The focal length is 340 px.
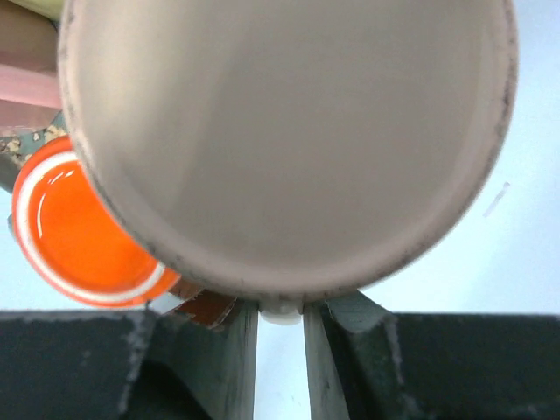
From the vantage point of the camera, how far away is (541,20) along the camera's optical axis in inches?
7.60

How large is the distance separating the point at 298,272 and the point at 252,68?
0.146 ft

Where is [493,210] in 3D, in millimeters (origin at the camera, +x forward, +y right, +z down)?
(223, 138, -1)

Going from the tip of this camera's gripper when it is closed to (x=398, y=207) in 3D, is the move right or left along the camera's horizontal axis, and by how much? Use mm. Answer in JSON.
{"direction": "right", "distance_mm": 25}

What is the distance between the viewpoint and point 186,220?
0.246 feet

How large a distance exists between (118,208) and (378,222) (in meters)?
0.055

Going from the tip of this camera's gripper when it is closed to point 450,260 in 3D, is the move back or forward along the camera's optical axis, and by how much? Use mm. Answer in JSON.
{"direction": "forward", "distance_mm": 84}

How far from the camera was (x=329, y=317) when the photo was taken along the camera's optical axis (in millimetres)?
74

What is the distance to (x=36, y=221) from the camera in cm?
15.0

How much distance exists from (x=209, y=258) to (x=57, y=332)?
4.2 cm

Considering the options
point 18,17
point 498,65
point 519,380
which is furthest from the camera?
point 18,17

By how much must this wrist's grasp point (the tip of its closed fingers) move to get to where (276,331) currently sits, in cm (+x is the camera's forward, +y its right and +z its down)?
(10.6, -0.4, 7.2)

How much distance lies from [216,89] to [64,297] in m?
0.261

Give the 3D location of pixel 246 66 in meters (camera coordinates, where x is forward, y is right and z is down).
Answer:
(0.072, -0.008, -0.031)

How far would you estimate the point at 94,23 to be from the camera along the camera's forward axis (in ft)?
0.224

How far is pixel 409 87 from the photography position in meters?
0.070

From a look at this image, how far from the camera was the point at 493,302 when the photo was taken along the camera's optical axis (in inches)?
9.41

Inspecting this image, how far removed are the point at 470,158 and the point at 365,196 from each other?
0.075 ft

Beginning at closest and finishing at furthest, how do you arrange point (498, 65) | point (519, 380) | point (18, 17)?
point (519, 380)
point (498, 65)
point (18, 17)

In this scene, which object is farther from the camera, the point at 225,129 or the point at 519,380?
the point at 225,129

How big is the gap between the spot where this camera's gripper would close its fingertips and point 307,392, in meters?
0.075

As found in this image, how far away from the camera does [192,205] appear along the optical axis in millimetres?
75

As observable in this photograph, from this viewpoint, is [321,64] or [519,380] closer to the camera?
[519,380]

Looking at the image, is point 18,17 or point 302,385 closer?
point 18,17

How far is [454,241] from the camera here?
0.230 metres

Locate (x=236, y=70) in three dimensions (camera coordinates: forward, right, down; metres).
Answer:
(0.072, -0.010, -0.030)

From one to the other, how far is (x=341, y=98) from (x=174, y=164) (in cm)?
3.9
